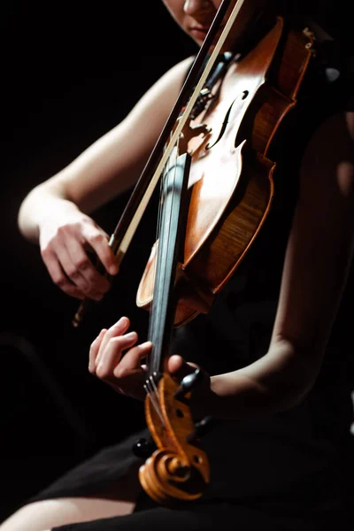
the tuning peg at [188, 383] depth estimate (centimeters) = 75.0
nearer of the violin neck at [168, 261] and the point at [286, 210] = violin neck at [168, 261]
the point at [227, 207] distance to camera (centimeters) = 87.2
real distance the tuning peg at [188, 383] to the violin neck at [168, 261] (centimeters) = 15.9
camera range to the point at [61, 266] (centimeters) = 112.5
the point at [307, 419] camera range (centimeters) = 107.8
